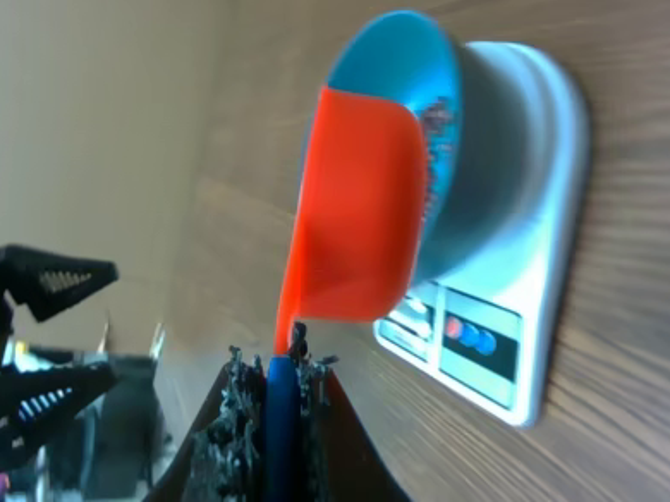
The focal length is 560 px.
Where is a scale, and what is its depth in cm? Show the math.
Pixel: (469, 322)
Edges: (449, 388), (556, 65)
Size in the image = √((556 - 449)² + (388 - 65)²) = 340 px
Physical size ≈ 20.5 cm
Depth = focal length · physical size / size in the image = 560 · 20.5 / 340 = 33.8 cm
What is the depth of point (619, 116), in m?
0.298
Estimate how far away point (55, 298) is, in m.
0.409
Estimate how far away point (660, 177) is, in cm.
27.1
